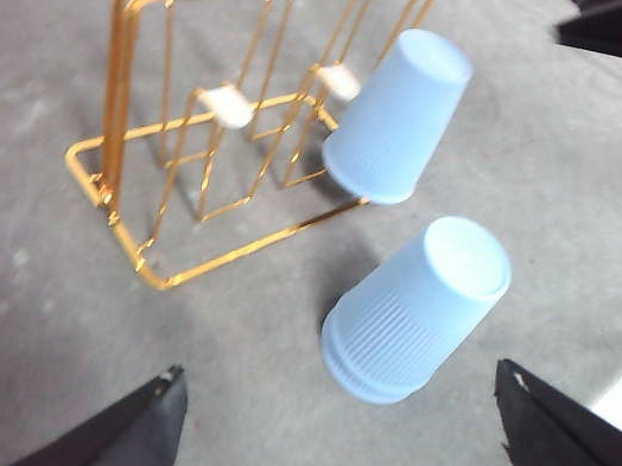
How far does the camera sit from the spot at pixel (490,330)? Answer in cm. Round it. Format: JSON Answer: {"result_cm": 45}
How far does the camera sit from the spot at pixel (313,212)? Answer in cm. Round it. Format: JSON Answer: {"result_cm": 45}
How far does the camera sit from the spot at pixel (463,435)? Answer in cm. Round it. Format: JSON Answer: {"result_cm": 38}
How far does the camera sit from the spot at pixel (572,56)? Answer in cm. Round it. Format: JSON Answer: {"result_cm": 81}
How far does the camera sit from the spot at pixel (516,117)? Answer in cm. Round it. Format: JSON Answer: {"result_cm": 66}
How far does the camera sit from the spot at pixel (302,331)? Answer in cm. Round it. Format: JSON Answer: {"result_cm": 39}
